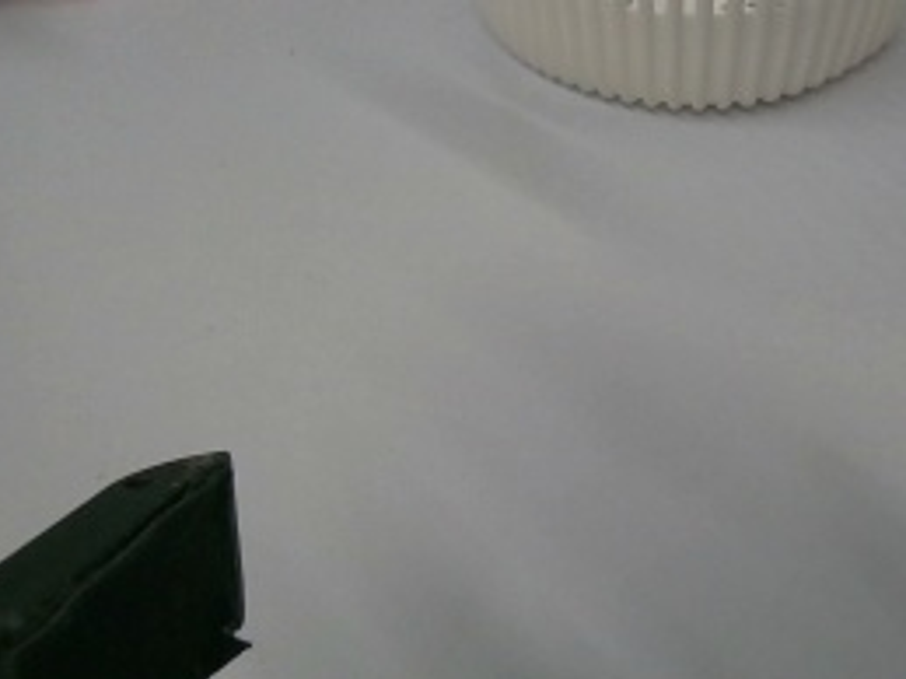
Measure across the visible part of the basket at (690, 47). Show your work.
Physical span ≈ 10.5 cm
Opposite edges: (519, 56), (869, 56)
Apparent span = 869 − 519 = 350 px
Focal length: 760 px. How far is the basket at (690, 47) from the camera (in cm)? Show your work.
Depth = focal length × physical span / apparent span = 760 × 10.5 / 350 = 22.8 cm
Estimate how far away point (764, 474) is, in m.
0.157
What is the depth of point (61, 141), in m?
0.267
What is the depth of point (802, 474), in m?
0.156
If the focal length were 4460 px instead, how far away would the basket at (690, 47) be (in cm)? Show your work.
Depth = focal length × physical span / apparent span = 4460 × 10.5 / 350 = 133.8 cm
